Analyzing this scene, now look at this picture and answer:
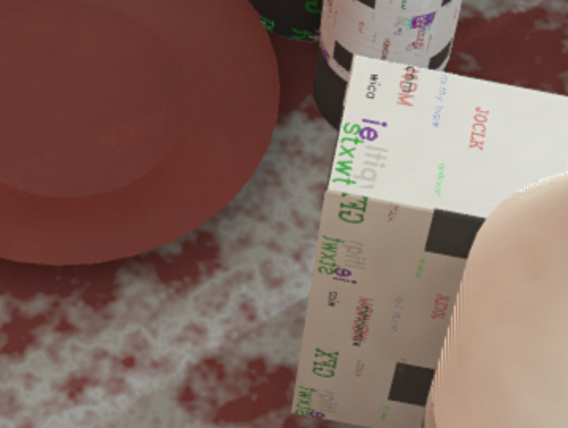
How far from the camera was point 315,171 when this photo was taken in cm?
87.2

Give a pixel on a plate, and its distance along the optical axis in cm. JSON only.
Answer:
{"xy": [64, 92], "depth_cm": 88.1}

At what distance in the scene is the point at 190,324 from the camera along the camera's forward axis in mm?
827

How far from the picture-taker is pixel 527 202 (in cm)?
56.8

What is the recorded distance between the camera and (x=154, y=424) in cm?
80.1

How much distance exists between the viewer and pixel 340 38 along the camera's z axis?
832 mm

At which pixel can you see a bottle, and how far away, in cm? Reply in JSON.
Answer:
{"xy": [565, 393], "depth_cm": 55.2}

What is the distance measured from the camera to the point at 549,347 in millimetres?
549

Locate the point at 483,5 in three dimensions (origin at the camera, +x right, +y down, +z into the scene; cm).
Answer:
(9.8, -10.2, 93.0)

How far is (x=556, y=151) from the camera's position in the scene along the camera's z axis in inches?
26.55

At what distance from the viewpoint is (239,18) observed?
898 millimetres
